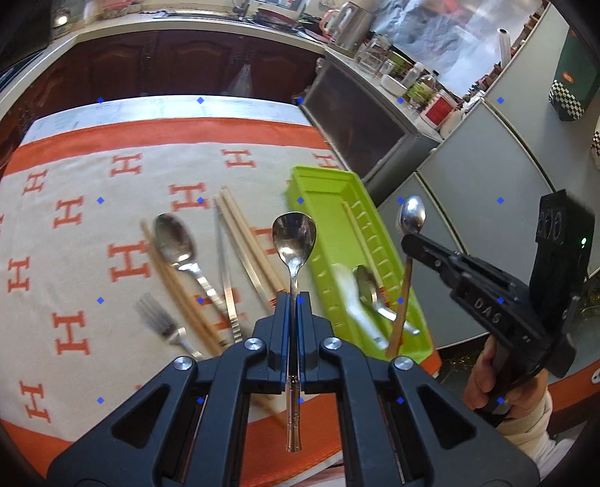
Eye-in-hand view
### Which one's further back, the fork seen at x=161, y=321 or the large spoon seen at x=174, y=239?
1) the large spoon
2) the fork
1

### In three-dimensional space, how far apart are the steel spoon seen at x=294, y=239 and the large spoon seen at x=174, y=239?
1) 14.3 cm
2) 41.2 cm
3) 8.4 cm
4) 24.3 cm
1

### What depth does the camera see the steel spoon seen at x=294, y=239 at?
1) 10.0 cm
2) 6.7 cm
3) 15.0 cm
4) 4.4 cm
3

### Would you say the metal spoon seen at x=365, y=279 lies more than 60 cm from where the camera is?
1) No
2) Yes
1

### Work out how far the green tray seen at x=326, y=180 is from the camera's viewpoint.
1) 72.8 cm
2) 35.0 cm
2

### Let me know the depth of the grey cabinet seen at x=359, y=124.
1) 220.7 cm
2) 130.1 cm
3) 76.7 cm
3

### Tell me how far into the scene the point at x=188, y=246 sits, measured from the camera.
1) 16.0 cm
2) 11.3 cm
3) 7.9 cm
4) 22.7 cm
4

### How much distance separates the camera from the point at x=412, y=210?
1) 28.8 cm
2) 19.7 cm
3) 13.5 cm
2

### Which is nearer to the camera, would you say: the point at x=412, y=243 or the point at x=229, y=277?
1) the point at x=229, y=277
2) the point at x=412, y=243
2

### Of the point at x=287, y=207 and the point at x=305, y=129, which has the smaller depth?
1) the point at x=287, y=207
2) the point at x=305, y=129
1

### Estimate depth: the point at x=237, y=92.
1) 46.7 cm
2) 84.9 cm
2

